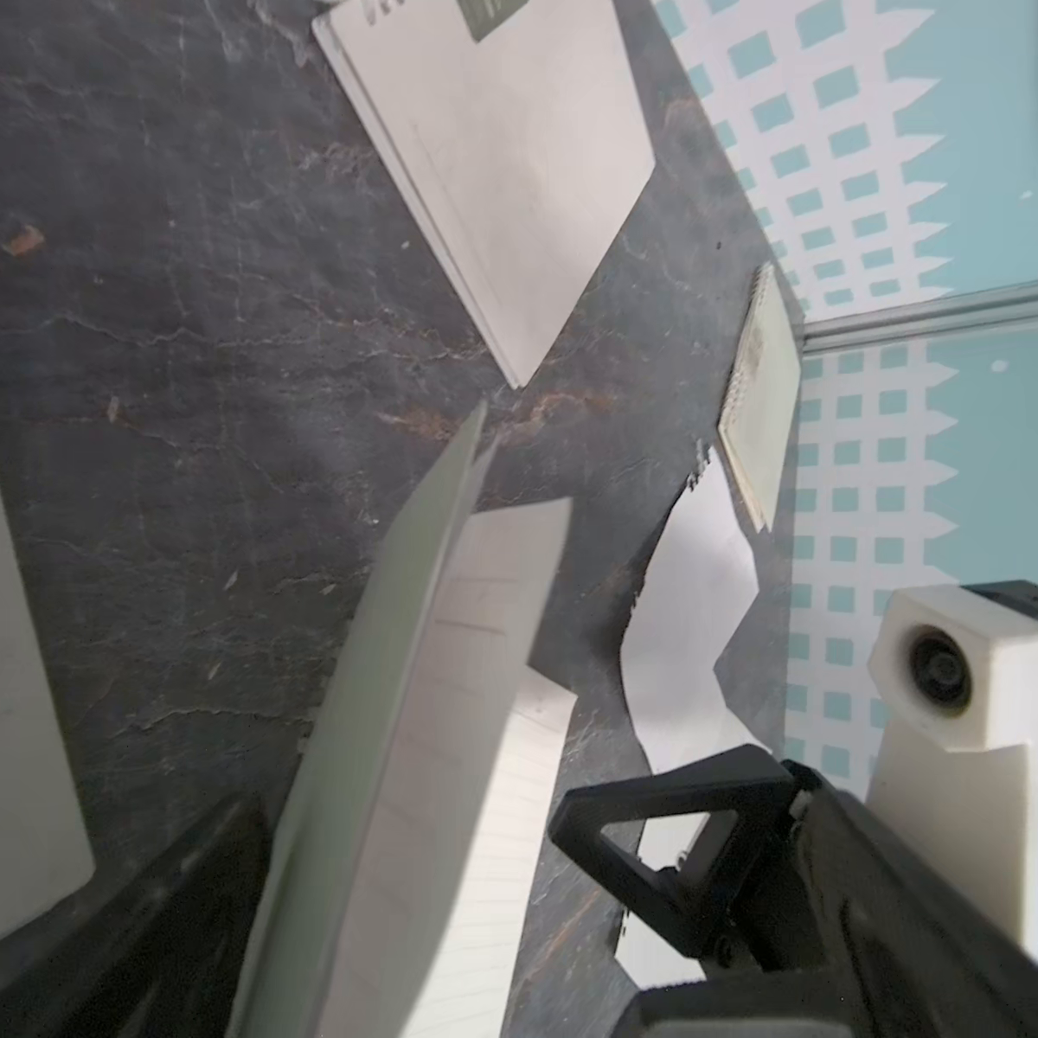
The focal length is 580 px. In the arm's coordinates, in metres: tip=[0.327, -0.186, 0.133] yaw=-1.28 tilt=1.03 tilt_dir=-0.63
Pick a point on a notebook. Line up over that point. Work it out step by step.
Notebook: pixel (503, 120)
Where the gripper would land: (197, 715)
Offset right in the image ≈ 0.118 m
Offset up in the image ≈ 0.230 m
Image right, in the arm's axes = (cos(yaw), sin(yaw)) = (cos(-1.28), sin(-1.28)) = (0.287, -0.958)
Image up, in the arm's axes = (-sin(yaw), cos(yaw)) = (0.958, 0.287)
Move = offset right × image right + offset up × image up = 0.118 × (0.287, -0.958) + 0.230 × (0.958, 0.287) = (0.254, -0.047) m
New position = tip + move = (0.327, -0.186) + (0.254, -0.047) = (0.581, -0.233) m
Length of the move = √(0.254² + (-0.047)²) = 0.258 m
Lined up already (within 0.02 m)? 0.258 ≥ 0.02, so no
